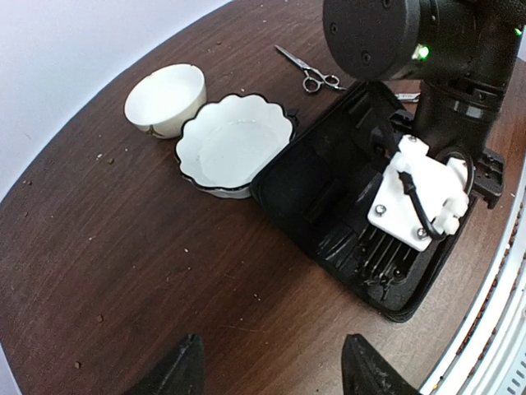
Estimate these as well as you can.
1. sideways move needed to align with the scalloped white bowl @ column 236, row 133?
left: 4.7cm
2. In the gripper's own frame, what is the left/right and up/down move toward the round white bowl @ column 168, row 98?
left: 14.6cm, up: 7.9cm
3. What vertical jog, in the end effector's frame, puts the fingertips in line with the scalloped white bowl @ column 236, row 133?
up: 2.9cm
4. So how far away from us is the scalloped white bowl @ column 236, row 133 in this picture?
about 34.4cm
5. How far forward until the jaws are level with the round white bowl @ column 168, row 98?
about 31.8cm
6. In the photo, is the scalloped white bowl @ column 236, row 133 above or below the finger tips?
above
